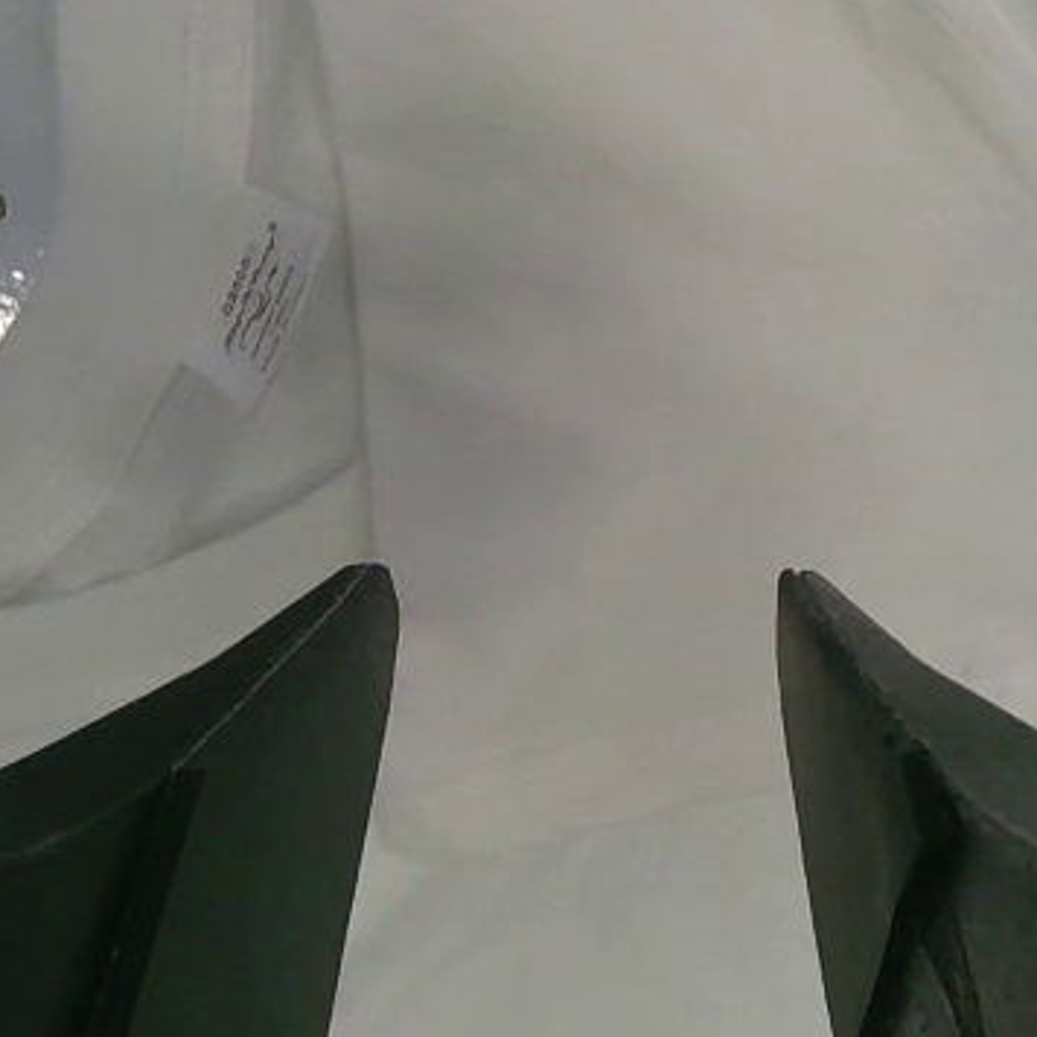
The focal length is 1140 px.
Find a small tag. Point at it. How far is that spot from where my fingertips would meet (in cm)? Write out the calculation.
Where the fingertips would meet: pixel (582, 590), depth ≈ 14.8 cm
Small tag: pixel (286, 234), depth ≈ 18.6 cm
Forward = object depth − fingertip depth = 18.6 − 14.8 = 3.8 cm
Right of the fingertips ≈ -5.1 cm
Down from the fingertips ≈ -5.2 cm
Total distance = √(forward² + right² + down²) = √(3.8² + (-5.1)² + (-5.2)²) = 8.2 cm
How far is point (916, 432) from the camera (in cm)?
22.8
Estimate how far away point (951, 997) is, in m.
0.07
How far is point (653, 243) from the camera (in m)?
0.20
